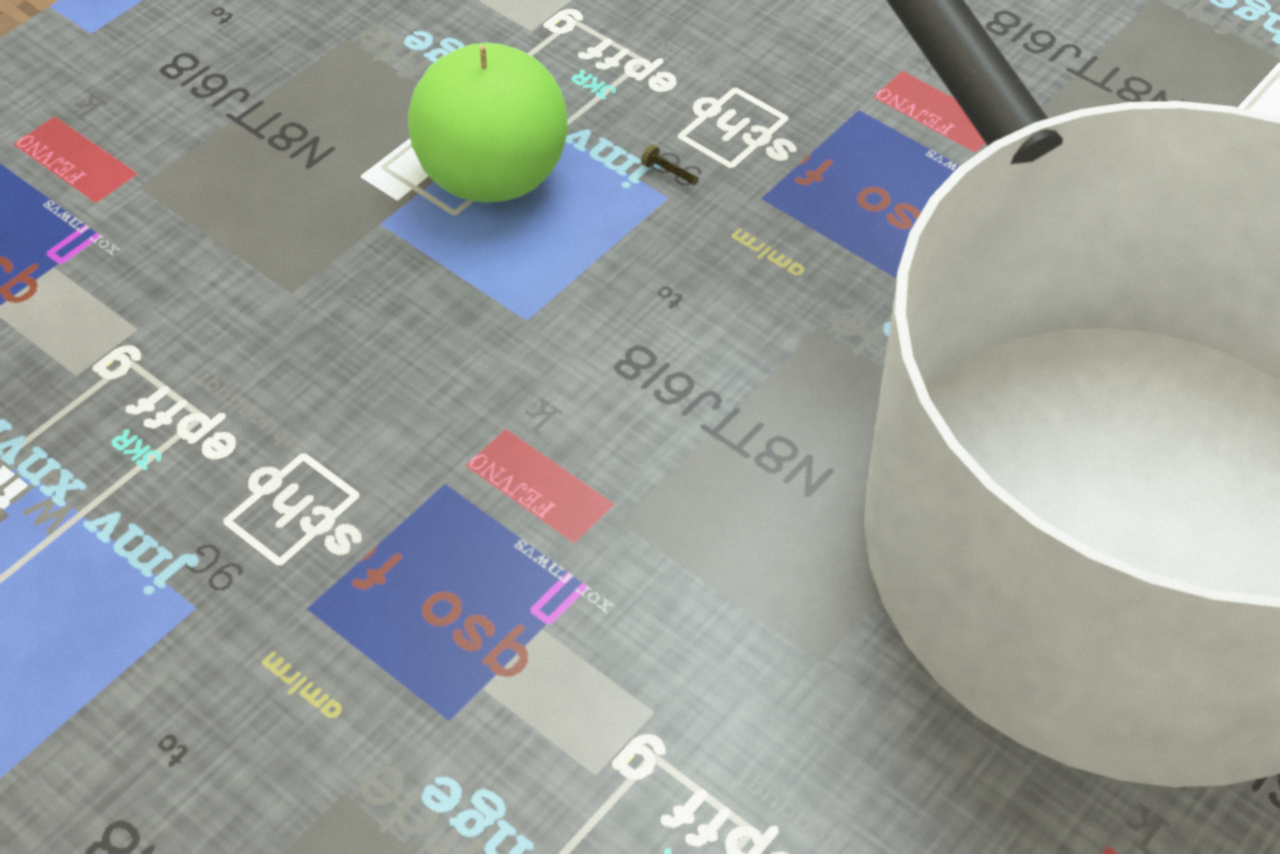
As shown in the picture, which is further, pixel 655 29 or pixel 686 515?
pixel 655 29

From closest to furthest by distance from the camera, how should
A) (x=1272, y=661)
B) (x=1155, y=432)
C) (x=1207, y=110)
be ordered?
(x=1272, y=661)
(x=1207, y=110)
(x=1155, y=432)

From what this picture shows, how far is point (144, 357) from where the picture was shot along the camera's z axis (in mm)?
696

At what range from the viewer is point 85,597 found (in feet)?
2.070

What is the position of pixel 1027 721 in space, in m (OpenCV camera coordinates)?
(0.124, 0.094, 0.589)

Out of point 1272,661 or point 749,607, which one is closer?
point 1272,661

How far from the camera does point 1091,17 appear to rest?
822 mm

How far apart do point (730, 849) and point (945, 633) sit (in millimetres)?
97

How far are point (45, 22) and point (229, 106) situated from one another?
10.2cm

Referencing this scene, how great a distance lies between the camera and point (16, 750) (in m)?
0.595

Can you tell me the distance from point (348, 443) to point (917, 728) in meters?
0.229

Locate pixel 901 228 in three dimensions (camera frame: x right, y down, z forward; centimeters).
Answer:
(10.6, -8.0, 74.1)

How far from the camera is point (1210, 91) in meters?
0.793

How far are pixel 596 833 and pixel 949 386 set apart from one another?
0.221 meters

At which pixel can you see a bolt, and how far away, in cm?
(665, 164), 75.3 cm

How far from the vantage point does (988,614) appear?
563 mm

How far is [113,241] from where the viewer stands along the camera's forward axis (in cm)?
73.1

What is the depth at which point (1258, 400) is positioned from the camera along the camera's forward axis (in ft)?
2.247
